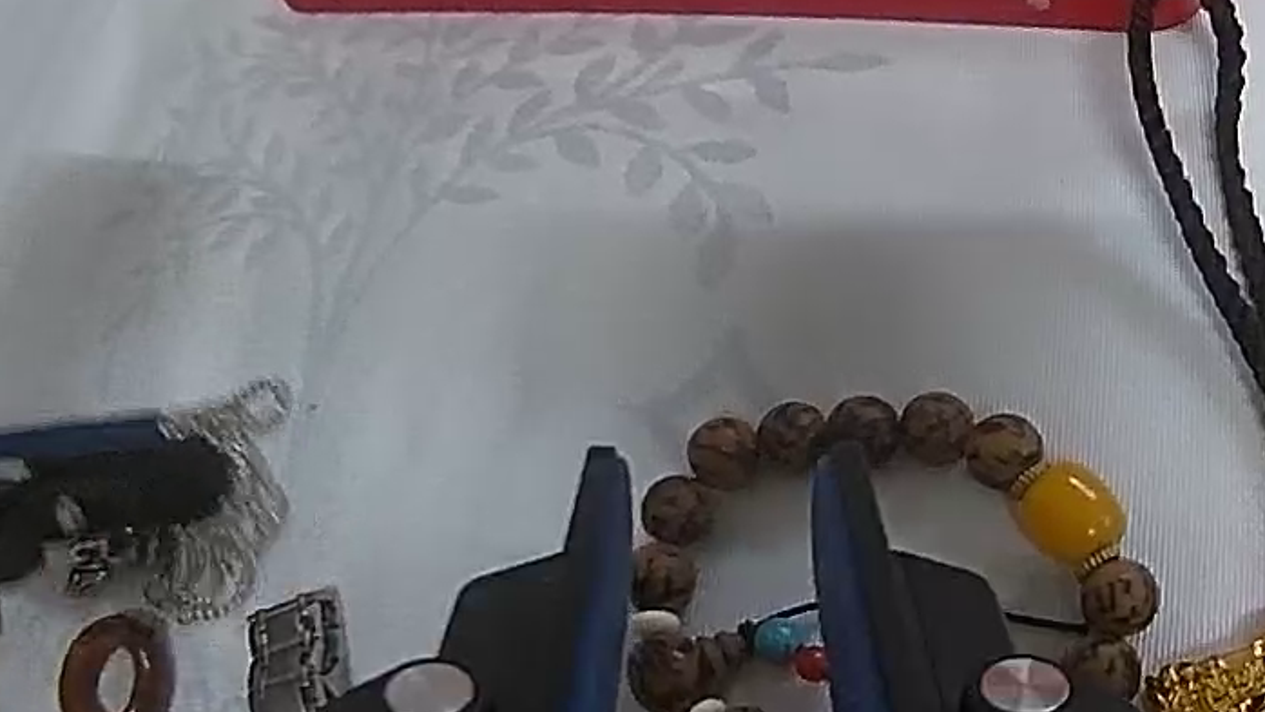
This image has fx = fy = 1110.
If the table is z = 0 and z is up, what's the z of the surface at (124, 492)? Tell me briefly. It's 1.1 inches up.
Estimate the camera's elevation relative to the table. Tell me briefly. The camera is at 6.4 inches.
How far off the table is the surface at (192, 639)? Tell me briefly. Its height is 0.0 inches.
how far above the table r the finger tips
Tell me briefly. I'd estimate 1.7 inches.
